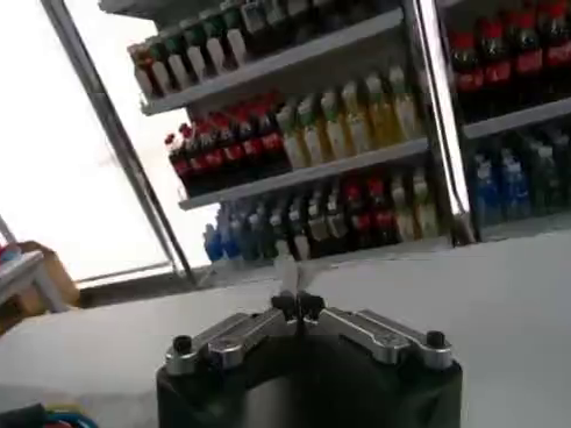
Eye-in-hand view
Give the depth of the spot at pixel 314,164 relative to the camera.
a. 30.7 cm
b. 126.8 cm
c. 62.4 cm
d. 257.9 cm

b

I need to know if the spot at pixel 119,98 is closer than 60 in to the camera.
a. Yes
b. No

b

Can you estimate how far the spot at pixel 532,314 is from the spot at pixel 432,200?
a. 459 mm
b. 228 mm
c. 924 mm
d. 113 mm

c

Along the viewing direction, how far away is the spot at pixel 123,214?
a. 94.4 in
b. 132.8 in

a

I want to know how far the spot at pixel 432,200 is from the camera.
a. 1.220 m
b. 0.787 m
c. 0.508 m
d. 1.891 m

a

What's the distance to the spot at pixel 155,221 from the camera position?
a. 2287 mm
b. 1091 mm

a

